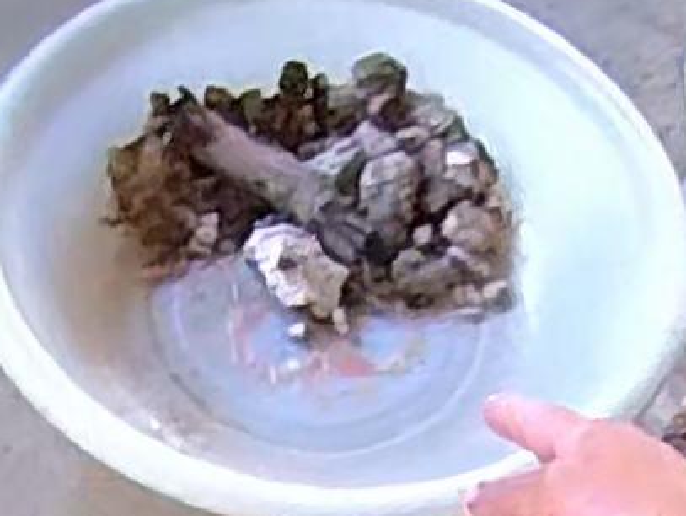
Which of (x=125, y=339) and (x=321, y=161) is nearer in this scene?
(x=125, y=339)

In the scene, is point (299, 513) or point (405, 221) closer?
point (299, 513)

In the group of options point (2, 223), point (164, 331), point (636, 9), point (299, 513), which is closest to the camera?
point (299, 513)

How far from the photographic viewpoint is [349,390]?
61.6 centimetres

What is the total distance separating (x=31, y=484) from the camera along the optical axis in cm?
58.8

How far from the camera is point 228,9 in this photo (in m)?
0.674

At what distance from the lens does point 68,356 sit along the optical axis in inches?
23.07

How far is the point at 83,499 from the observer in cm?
58.7

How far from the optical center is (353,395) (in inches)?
24.15

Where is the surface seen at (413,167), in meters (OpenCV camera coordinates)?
(0.036, -0.045, 0.673)

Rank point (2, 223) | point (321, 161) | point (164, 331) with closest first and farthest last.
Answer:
point (2, 223) → point (164, 331) → point (321, 161)

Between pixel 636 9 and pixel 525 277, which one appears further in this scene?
pixel 636 9

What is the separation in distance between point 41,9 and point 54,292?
0.211m

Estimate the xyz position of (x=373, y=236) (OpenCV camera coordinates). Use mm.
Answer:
(15, -10, 646)

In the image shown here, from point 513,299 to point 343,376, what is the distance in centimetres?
9.8

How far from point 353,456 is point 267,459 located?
0.128 feet

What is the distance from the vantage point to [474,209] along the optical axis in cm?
66.7

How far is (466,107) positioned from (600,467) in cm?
32.1

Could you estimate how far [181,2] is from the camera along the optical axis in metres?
0.661

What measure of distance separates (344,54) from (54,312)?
0.687ft

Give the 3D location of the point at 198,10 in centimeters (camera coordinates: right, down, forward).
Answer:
(-7.2, -12.2, 66.8)

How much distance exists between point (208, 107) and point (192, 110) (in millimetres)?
11

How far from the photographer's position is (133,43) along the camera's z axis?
648 mm
